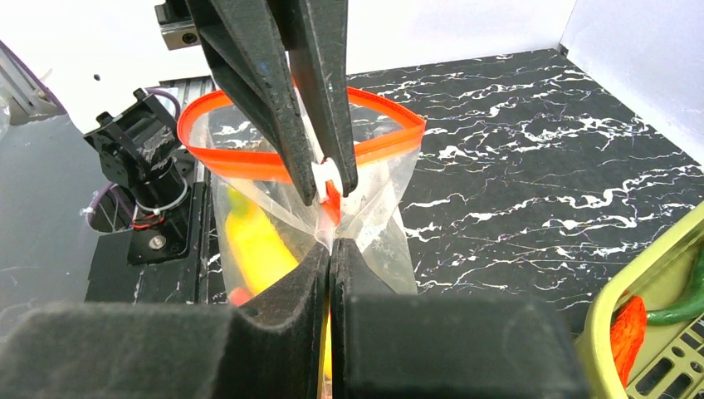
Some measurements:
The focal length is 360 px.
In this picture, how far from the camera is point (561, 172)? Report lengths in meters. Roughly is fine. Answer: 0.51 meters
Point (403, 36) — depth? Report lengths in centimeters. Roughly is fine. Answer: 70 centimeters
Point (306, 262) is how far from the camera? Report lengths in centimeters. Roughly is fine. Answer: 11 centimeters
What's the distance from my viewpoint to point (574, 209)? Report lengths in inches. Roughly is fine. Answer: 18 inches
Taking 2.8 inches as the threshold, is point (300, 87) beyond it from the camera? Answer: yes
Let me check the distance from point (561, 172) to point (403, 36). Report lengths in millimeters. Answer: 389 millimeters
